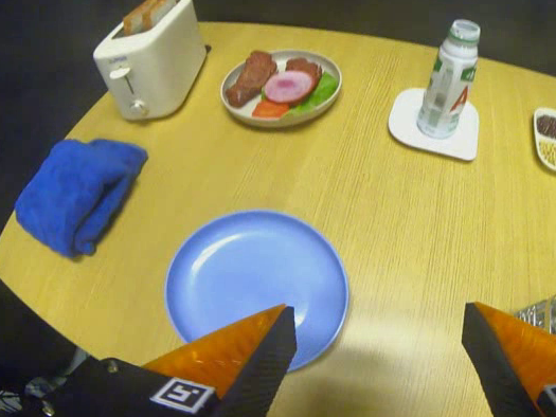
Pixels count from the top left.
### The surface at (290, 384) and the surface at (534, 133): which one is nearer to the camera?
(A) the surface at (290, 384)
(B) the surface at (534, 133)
(A)

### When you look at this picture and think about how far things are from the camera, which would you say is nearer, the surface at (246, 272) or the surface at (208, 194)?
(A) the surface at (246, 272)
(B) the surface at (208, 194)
(A)

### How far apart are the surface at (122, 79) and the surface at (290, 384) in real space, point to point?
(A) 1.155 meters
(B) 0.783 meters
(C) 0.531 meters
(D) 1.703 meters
(C)

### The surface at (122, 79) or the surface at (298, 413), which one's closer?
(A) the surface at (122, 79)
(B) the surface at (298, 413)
(B)

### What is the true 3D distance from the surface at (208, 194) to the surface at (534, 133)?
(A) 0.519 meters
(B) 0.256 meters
(A)

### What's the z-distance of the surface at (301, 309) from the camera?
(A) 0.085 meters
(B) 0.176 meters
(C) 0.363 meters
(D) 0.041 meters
(C)

